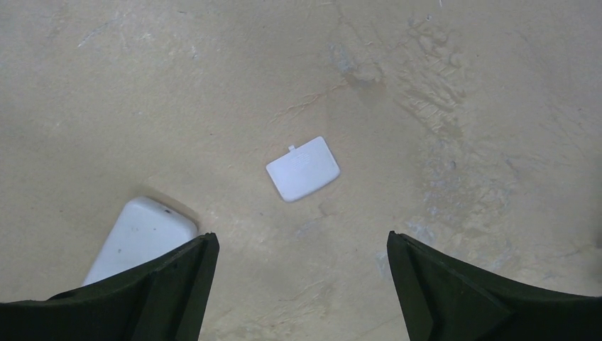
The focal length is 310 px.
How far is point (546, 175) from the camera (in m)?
0.26
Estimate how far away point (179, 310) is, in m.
0.10
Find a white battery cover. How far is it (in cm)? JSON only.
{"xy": [304, 170], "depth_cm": 23.5}
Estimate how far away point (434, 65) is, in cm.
23.2
